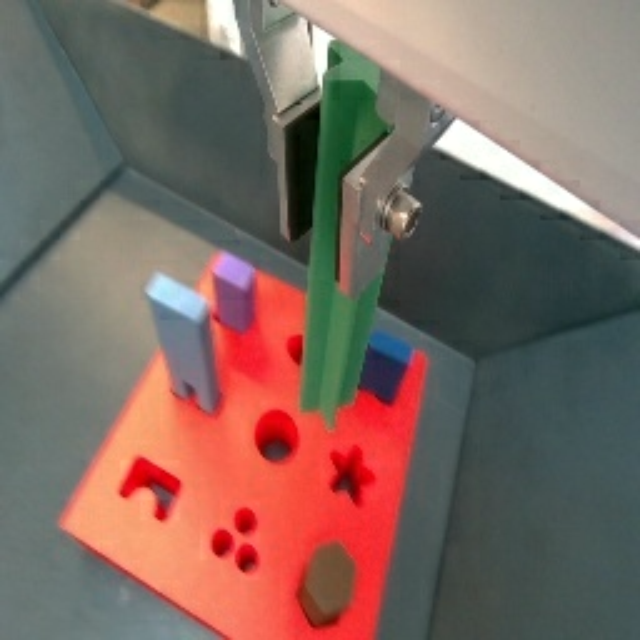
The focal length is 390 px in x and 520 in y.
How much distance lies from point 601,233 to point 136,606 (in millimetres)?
454

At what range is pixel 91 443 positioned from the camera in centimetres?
35.8

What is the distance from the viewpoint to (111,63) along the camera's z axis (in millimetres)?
458

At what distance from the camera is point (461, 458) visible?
38.8 centimetres

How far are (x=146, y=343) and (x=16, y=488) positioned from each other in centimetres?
14.4

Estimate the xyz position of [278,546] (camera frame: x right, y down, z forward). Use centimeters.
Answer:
(-2.5, 12.7, 29.0)

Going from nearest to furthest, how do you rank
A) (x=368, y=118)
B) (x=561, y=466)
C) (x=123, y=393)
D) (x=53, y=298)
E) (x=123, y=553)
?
(x=368, y=118) → (x=123, y=553) → (x=561, y=466) → (x=123, y=393) → (x=53, y=298)

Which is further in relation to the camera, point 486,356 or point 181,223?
point 181,223

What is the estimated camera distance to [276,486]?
1.015ft

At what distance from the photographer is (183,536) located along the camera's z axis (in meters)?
0.285

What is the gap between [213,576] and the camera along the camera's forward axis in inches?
10.86

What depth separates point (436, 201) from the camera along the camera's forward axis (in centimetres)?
38.0

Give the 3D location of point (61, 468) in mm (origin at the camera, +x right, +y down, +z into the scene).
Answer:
(-224, 100, 345)

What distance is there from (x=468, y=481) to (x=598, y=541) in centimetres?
10.9

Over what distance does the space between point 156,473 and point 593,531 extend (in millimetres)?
332

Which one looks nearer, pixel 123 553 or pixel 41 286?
pixel 123 553

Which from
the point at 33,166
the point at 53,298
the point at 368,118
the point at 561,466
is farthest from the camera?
the point at 33,166

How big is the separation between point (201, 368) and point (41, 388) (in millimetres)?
204

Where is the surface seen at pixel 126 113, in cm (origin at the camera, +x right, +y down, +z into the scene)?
(-23.4, -19.4, 48.5)

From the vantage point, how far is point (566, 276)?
1.190 feet

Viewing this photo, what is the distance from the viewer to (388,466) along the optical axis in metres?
0.327

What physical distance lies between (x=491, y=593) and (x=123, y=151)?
1.825ft

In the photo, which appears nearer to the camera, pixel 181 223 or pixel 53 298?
pixel 53 298
